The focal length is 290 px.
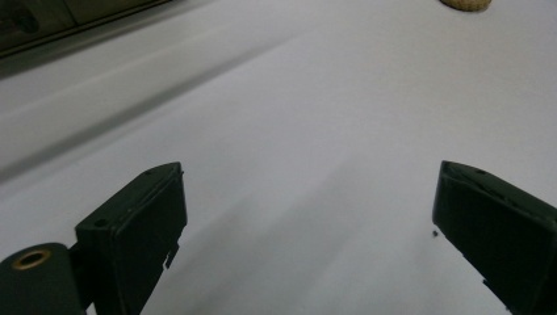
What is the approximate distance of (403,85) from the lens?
18.8 centimetres

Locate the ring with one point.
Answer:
[464, 4]

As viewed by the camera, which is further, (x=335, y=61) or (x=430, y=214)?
(x=335, y=61)

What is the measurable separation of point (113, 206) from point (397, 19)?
0.246 metres

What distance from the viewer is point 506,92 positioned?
19.4 cm

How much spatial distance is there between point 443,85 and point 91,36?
0.776 ft

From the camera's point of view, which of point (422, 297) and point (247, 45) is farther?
point (247, 45)

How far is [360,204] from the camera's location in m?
0.139

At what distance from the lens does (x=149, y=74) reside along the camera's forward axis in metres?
0.172

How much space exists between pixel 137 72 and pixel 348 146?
0.133 meters

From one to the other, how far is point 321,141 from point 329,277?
2.78 inches

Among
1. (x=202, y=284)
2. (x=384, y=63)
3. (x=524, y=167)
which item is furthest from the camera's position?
(x=384, y=63)

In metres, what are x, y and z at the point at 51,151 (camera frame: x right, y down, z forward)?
(-0.111, -0.003, 0.139)

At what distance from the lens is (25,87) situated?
0.520 ft

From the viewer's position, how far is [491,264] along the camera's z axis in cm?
7.2

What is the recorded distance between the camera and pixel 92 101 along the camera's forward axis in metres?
0.157

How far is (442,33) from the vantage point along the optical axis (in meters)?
0.225

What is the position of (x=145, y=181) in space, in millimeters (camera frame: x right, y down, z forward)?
(-36, 7, 78)
